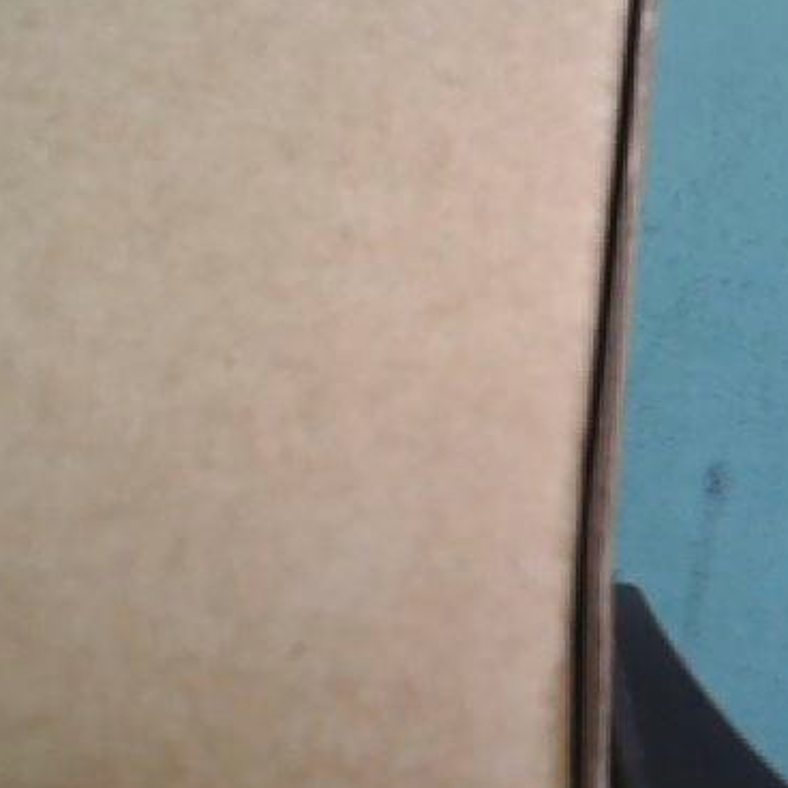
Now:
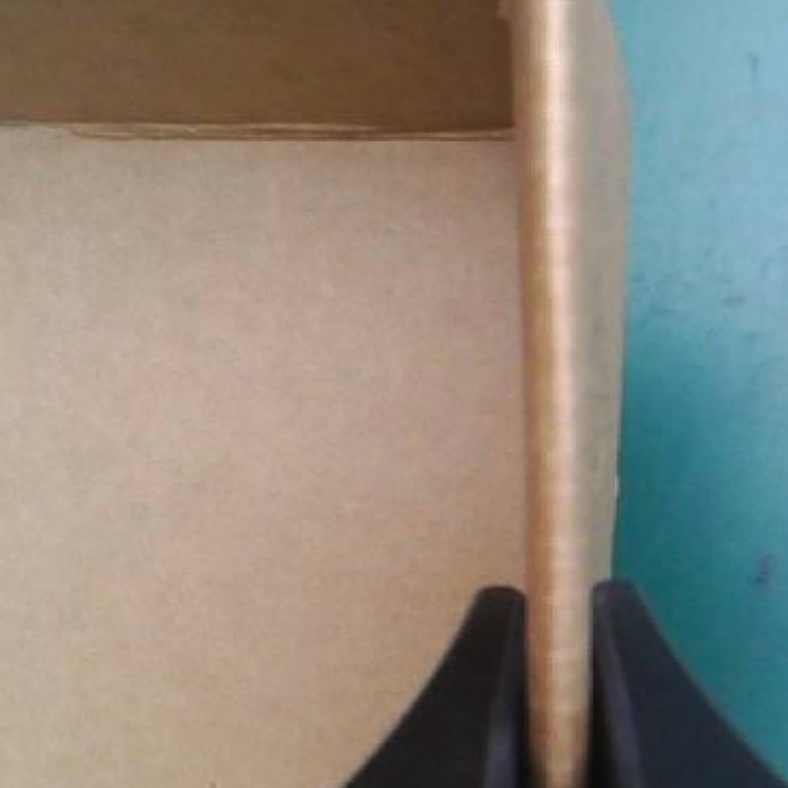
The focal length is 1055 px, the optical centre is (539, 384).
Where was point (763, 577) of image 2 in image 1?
[715, 486]
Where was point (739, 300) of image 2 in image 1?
[659, 227]
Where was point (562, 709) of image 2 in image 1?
moved
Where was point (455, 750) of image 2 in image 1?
on the gripper
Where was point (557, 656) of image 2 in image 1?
moved
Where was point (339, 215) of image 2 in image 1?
out of view
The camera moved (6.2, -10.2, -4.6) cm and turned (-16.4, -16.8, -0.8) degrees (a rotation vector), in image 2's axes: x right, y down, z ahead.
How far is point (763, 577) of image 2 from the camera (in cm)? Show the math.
Same point in image 1: (715, 486)
Lens distortion: small
Corrected for the turn = (715, 486) rotated by (16.4, 16.8, 0.8) degrees = (1068, 179)
Disparity in y = 179 - 577 = -398 px
Pixels from centre = 179 - 384 = -205 px
Depth = (focal length * move down - pixels from centre * move ahead) / disparity = (1055 * (-10.2) - (-205) * (-4.6)) / (-398) = (-10761 - 943) / (-398) = -11704 / (-398) = 29.4 cm
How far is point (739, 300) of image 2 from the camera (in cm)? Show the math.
Same point in image 1: (659, 227)
Lens distortion: small
Corrected for the turn = (659, 227) rotated by (16.4, 16.8, 0.8) degrees = (1029, -132)
Disparity in y = -132 - 300 = -432 px
Pixels from centre = -132 - 384 = -516 px
Depth = (focal length * move down - pixels from centre * move ahead) / disparity = (1055 * (-10.2) - (-516) * (-4.6)) / (-432) = (-10761 - 2373.6) / (-432) = -13134.6 / (-432) = 30.4 cm
